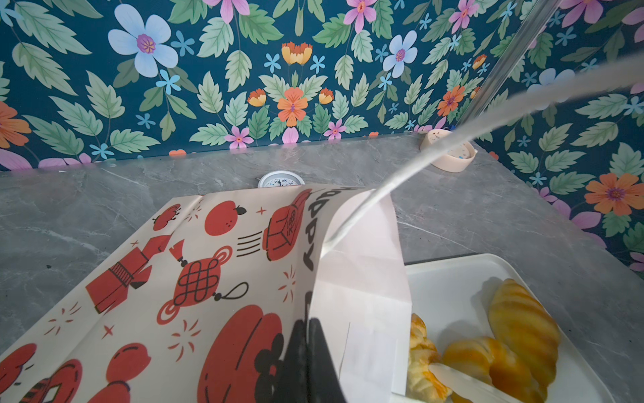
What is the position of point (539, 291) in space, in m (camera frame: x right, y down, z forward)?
(0.396, 0.139, 0.383)

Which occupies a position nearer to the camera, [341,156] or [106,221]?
[106,221]

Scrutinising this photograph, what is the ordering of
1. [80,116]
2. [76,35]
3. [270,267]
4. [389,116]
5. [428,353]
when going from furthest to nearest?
[389,116] > [80,116] > [76,35] > [428,353] > [270,267]

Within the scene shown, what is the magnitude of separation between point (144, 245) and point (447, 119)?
83.4cm

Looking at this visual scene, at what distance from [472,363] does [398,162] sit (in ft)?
1.326

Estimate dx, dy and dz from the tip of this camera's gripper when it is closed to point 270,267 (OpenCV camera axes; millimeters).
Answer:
(-24, -13, 52)

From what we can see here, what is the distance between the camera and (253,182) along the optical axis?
442mm

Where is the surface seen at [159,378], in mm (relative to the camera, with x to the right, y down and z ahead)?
(-88, 96, 132)

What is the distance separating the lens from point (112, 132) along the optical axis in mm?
413

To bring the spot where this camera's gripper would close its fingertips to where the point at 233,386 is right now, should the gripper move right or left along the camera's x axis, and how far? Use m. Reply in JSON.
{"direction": "left", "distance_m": 0.036}

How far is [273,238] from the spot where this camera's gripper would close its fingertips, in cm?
7.8

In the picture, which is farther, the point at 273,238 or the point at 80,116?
the point at 80,116

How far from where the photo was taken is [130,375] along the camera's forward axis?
0.464ft

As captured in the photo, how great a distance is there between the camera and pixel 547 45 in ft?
1.796

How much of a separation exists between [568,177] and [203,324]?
0.830m

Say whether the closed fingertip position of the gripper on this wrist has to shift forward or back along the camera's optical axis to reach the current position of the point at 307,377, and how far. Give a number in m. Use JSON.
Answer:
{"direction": "back", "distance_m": 0.029}

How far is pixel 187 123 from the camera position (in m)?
0.451

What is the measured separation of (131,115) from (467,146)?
760 mm

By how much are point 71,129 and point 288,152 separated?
0.385 m

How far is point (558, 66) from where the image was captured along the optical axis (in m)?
0.535

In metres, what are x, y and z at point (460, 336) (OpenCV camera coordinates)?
(0.212, 0.172, 0.313)

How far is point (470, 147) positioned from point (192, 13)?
660mm

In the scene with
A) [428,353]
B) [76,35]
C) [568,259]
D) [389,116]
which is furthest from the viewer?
[389,116]

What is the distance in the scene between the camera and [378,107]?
0.588 metres

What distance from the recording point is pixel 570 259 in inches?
17.27

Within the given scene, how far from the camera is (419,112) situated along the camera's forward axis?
2.141ft

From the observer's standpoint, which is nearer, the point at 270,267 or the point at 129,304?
the point at 270,267
